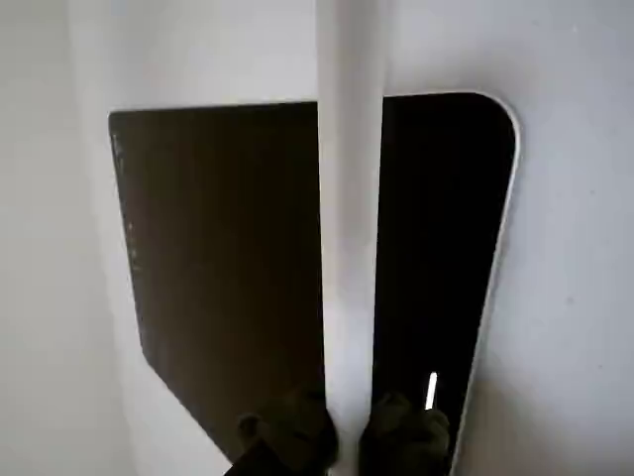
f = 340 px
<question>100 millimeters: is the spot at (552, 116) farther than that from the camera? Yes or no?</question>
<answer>No</answer>
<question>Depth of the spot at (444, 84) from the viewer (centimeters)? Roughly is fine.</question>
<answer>9 centimeters</answer>
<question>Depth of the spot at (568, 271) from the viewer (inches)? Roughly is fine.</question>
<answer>3 inches</answer>
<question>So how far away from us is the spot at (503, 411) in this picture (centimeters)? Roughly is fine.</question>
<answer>10 centimeters</answer>
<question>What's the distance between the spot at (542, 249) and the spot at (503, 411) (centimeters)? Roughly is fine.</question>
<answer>5 centimeters</answer>
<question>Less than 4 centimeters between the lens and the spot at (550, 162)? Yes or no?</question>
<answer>No</answer>
